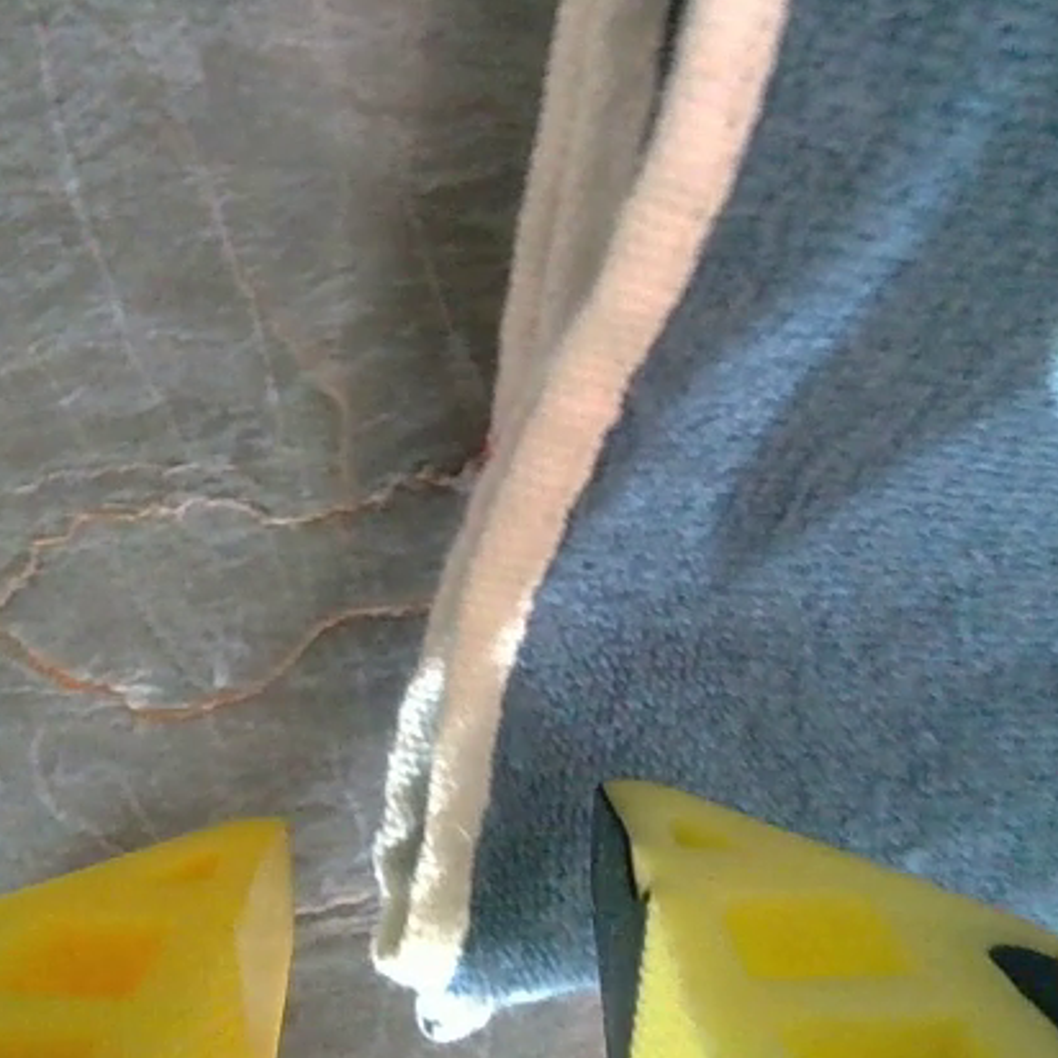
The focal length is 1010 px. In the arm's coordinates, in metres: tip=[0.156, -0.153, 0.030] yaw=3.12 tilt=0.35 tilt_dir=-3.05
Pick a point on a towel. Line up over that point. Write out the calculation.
Towel: pixel (858, 540)
Going straight down, the gripper lands at: (417, 792)
Offset right in the image ≈ 0.048 m
Offset up in the image ≈ 0.019 m
Image right, in the arm's axes = (cos(yaw), sin(yaw)) = (cos(3.12), sin(3.12)) = (-1.000, 0.022)
Image up, in the arm's axes = (-sin(yaw), cos(yaw)) = (-0.022, -1.000)
Move = offset right × image right + offset up × image up = 0.048 × (-1.000, 0.022) + 0.019 × (-0.022, -1.000) = (-0.048, -0.018) m
New position = tip + move = (0.156, -0.153) + (-0.048, -0.018) = (0.108, -0.171) m
Distance to move = √((-0.048)² + (-0.018)²) = 0.051 m
Lined up to begin with (within 0.02 m)? 0.051 ≥ 0.02, so no
